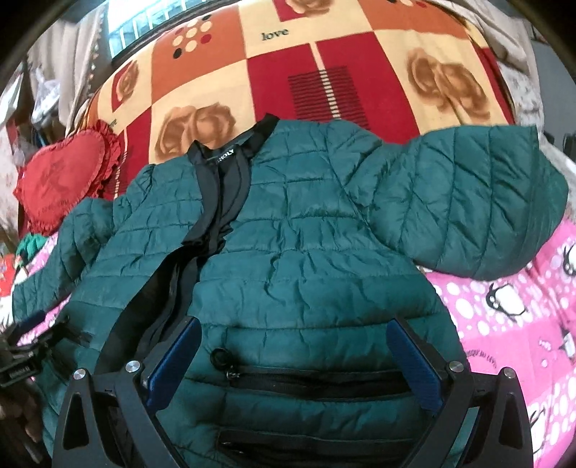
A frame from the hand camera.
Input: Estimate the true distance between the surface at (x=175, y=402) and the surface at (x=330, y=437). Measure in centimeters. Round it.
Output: Approx. 9 cm.
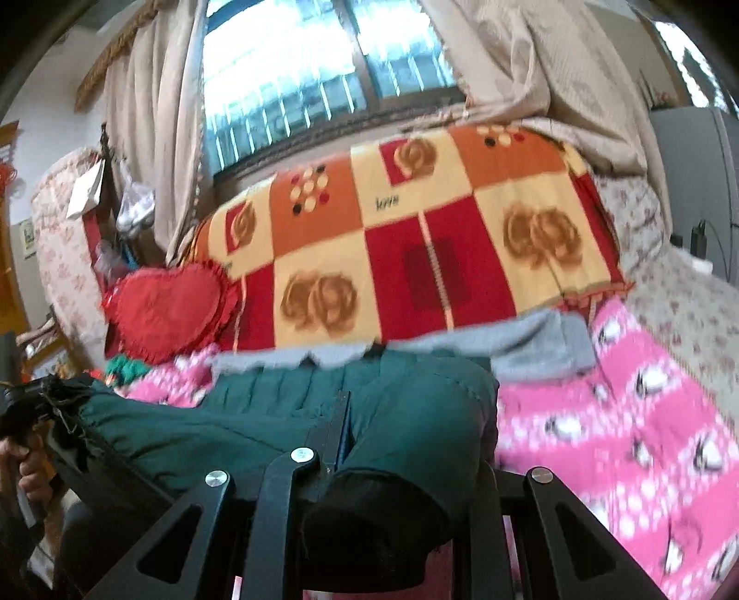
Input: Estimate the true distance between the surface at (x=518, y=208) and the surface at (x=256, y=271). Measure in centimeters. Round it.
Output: Approx. 68 cm.
